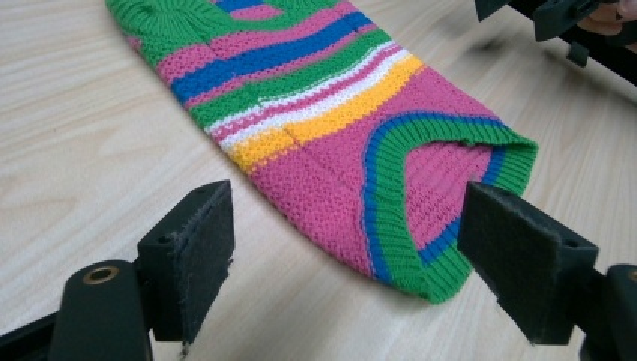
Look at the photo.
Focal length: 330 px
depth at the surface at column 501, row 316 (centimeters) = 15
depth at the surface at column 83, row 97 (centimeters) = 15
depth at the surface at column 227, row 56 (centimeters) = 18
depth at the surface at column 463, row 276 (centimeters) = 15
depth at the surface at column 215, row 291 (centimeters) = 8
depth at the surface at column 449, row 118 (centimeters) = 21
